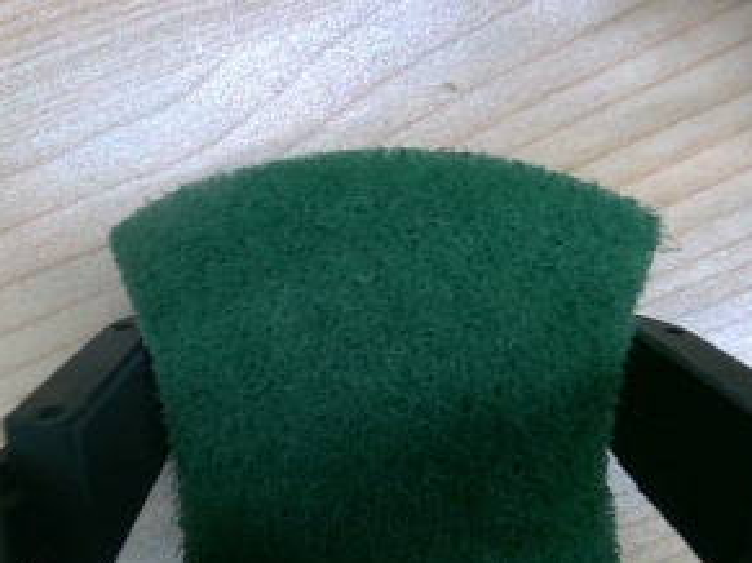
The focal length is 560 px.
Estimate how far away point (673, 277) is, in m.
0.10
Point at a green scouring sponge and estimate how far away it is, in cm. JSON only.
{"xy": [383, 293], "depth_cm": 6.9}
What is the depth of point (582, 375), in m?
0.07
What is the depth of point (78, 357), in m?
0.07
